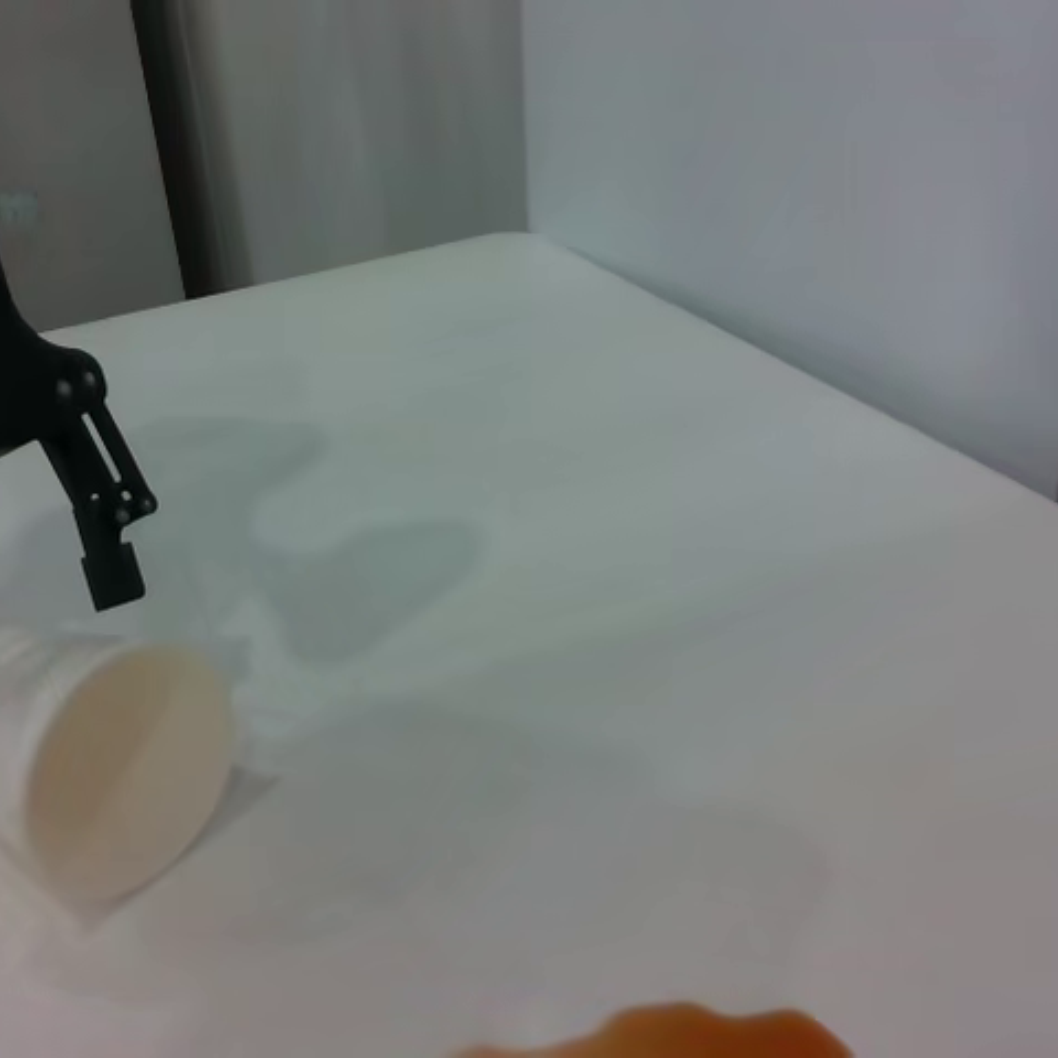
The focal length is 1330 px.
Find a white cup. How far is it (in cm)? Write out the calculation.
Position in the image: (84, 748)
Edges: (55, 890), (74, 637)
Size in the image = √((74 − 55)² + (890 − 637)²) = 254 px
True size ≈ 7.0 cm
Distance from the camera = focal length × true size / size in the image = 1330 × 7.0 / 254 = 36.7 cm
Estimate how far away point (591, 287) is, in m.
0.776
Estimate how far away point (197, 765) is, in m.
0.400
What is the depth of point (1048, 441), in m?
0.545
